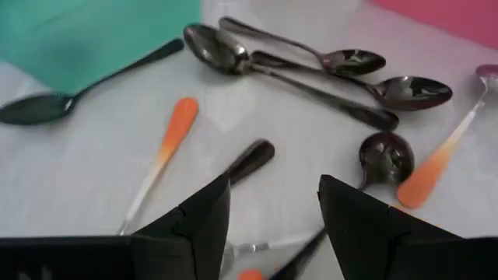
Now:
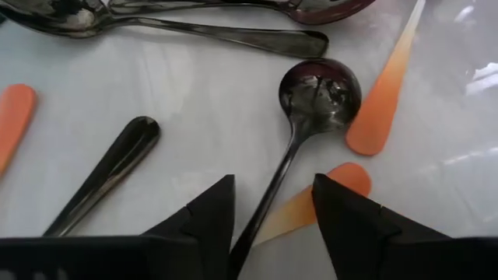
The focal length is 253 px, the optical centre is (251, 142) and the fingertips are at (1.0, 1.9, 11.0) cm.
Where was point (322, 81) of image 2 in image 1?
[387, 148]
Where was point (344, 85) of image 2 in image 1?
[403, 153]
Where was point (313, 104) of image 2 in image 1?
[378, 163]
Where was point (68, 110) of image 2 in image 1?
[215, 122]
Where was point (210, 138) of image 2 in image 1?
[306, 167]
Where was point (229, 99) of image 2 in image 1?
[322, 144]
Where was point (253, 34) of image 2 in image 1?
[346, 103]
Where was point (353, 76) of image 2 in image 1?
[410, 151]
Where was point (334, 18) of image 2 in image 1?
[407, 108]
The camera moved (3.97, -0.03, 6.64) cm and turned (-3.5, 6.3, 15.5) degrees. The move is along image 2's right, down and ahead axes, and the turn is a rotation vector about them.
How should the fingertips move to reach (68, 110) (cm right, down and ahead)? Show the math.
Same point in image 1: (215, 122)
Lens distortion: small
Without the rotation = (215, 122) rotated by (3.5, -6.3, -15.5) degrees = (180, 120)
Disparity in x = 180 - 68 = 112 px
Pixels from centre = 180 - 251 = -71 px
Depth = (focal length · move right - pixels from centre · move ahead) / disparity = (253 · 3.97 - (-71) · 6.64) / 112 = (1004.41 - (-471.44)) / 112 = 1475.85 / 112 = 13.2 cm
Right of the camera = (x - centre x) · depth / focal length = (68 - 251) · 13.2 / 253 = -9.5 cm
Down from the camera = (y - centre y) · depth / focal length = (110 - 142) · 13.2 / 253 = -1.7 cm
Offset = (right, down, depth) - fingertips = (-9.5, -1.7, 13.2) - (1.0, 1.9, 11.0) = (-10.5, -3.6, 2.2) cm
Between the fingers? no
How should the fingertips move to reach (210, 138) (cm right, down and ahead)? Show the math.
Same point in image 1: (306, 167)
Lens distortion: small
Without the rotation = (306, 167) rotated by (3.5, -6.3, -15.5) degrees = (280, 140)
Disparity in x = 280 - 210 = 70 px
Pixels from centre = 280 - 251 = 29 px
Depth = (focal length · move right - pixels from centre · move ahead) / disparity = (253 · 3.97 - 29 · 6.64) / 70 = (1004.41 - 192.56) / 70 = 811.85 / 70 = 11.6 cm
Right of the camera = (x - centre x) · depth / focal length = (210 - 251) · 11.6 / 253 = -1.9 cm
Down from the camera = (y - centre y) · depth / focal length = (138 - 142) · 11.6 / 253 = -0.2 cm
Offset = (right, down, depth) - fingertips = (-1.9, -0.2, 11.6) - (1.0, 1.9, 11.0) = (-2.9, -2.1, 0.6) cm
Between the fingers? maybe
